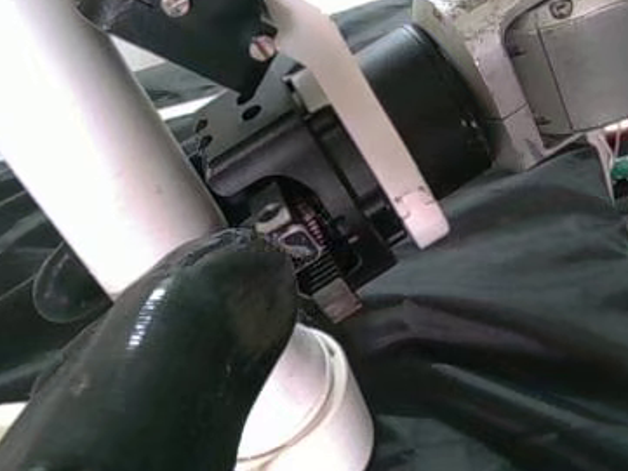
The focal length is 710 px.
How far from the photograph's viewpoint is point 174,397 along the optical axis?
0.067m

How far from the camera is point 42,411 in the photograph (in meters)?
0.067

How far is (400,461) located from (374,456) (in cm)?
1.0

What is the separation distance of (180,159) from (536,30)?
94mm

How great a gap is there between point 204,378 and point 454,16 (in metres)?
0.134

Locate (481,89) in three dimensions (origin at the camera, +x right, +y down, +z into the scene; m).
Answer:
(0.044, -0.038, 0.181)

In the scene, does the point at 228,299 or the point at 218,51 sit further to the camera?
the point at 218,51

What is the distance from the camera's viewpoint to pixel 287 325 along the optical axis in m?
0.105

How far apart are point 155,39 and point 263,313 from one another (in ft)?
0.279

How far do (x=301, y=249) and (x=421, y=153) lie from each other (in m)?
0.040

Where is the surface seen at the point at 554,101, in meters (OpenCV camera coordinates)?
(0.065, -0.036, 0.185)

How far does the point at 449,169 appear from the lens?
0.193 metres

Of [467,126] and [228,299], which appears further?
[467,126]

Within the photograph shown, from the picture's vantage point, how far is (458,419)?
265 millimetres

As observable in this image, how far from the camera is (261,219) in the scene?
0.184 metres

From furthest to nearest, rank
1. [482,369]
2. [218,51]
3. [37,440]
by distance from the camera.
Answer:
[482,369], [218,51], [37,440]

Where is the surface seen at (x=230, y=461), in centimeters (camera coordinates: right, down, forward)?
(-0.9, 2.4, 7.9)

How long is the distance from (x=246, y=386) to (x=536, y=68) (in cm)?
13.1

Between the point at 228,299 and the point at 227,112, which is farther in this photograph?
the point at 227,112

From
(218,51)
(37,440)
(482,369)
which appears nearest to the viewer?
(37,440)

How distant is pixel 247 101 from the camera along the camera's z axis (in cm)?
18.8

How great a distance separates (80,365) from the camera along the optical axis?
71mm

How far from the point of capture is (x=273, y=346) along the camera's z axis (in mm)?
97
